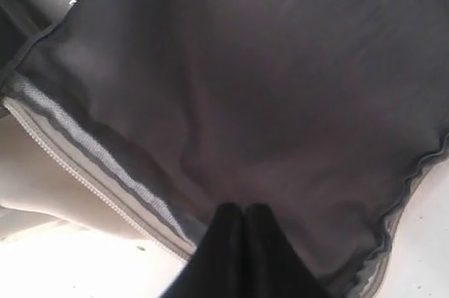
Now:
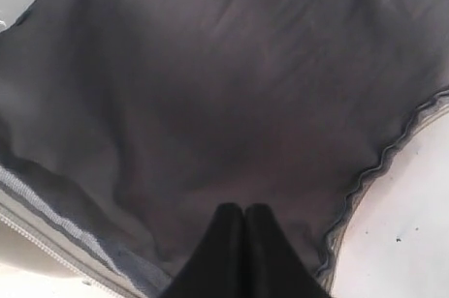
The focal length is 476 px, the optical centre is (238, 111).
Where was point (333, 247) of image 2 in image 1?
[389, 229]
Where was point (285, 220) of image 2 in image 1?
[341, 199]
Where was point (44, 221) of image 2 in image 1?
[118, 184]
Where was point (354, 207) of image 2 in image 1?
[412, 191]
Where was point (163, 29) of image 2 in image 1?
[234, 0]
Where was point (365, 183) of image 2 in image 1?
[424, 168]
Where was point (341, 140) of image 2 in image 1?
[403, 122]
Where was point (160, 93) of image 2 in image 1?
[228, 64]
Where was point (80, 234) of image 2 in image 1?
[151, 199]
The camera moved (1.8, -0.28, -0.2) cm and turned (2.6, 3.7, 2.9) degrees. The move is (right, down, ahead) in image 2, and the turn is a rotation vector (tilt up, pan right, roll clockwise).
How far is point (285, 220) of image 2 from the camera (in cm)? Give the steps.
In image 1: (341, 199)
Lens distortion: small
With the camera's turn undone = (341, 199) rotated by (-2.6, -3.7, -2.9) degrees = (315, 216)
Parallax in x = 315 - 285 = 30 px
Pixels from centre = 315 - 238 = 77 px
Depth = (focal length · move right - pixels from centre · move ahead) / parallax = (476 · 1.8 - 77 · (-0.2)) / 30 = (856.8 - (-15.4)) / 30 = 872.2 / 30 = 29.1 cm
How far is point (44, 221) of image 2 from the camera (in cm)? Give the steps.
In image 1: (118, 184)
Lens distortion: small
With the camera's turn undone = (118, 184) rotated by (-2.6, -3.7, -2.9) degrees = (88, 215)
Parallax in x = 88 - 44 = 44 px
Pixels from centre = 88 - 238 = -150 px
Depth = (focal length · move right - pixels from centre · move ahead) / parallax = (476 · 1.8 - (-150) · (-0.2)) / 44 = (856.8 - 30) / 44 = 826.8 / 44 = 18.8 cm
